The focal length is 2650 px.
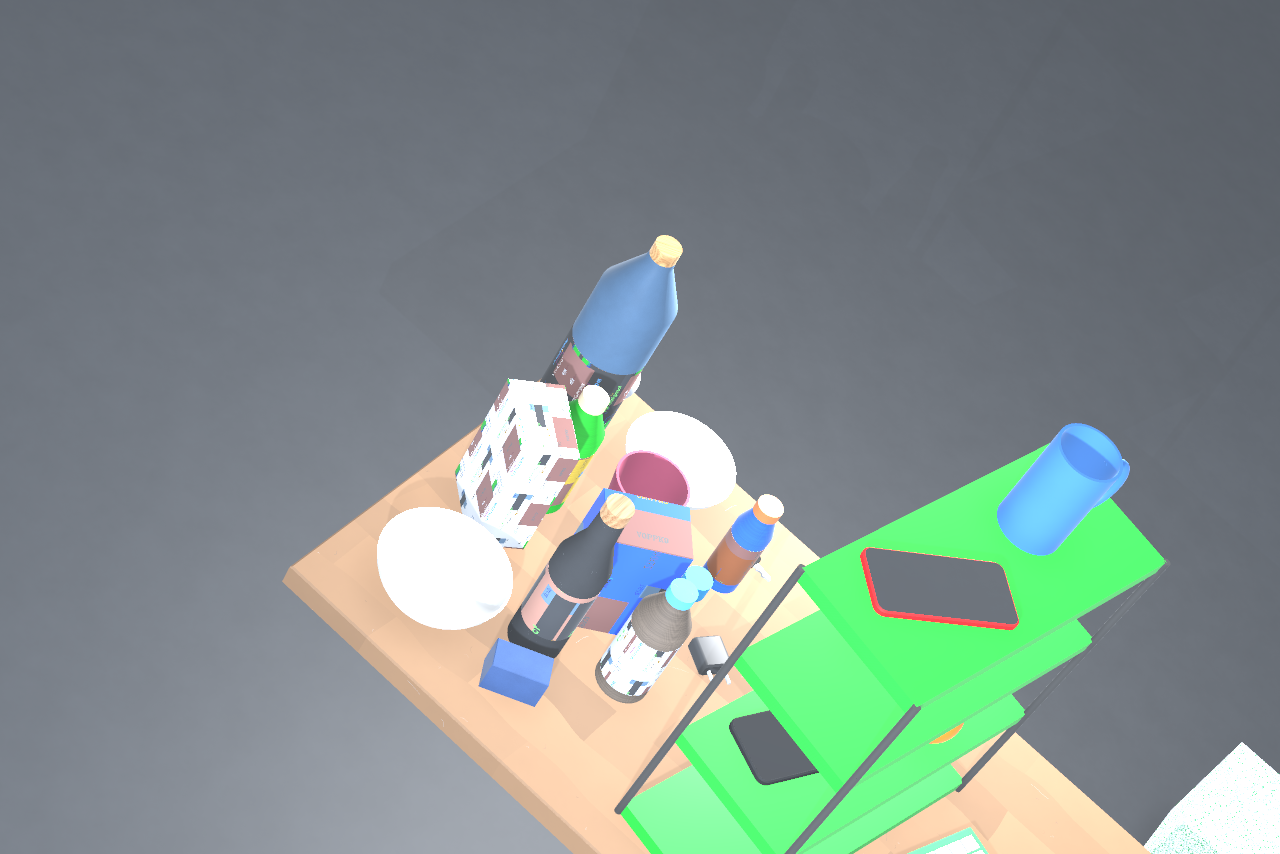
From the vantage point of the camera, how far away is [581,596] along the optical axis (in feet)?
8.584

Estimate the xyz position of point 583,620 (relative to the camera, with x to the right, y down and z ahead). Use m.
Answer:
(-0.059, 0.200, 2.740)

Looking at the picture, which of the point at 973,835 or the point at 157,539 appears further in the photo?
the point at 157,539

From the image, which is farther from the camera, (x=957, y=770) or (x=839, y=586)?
(x=957, y=770)

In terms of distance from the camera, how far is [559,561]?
8.548 ft

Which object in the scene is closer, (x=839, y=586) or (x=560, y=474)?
(x=839, y=586)

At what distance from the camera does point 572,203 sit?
4344 mm

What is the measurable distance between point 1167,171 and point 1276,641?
110.9 cm

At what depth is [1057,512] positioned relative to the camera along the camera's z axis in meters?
2.413

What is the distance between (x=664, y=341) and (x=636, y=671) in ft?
5.260

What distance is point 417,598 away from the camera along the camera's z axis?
2.683 m

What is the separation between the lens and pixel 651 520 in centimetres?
267.8

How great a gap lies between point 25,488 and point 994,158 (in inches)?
81.68

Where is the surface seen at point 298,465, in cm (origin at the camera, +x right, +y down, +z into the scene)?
(-48.6, 5.5, 376.5)

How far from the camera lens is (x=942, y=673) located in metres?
2.316

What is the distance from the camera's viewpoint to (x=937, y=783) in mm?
2791

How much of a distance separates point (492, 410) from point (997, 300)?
2060mm
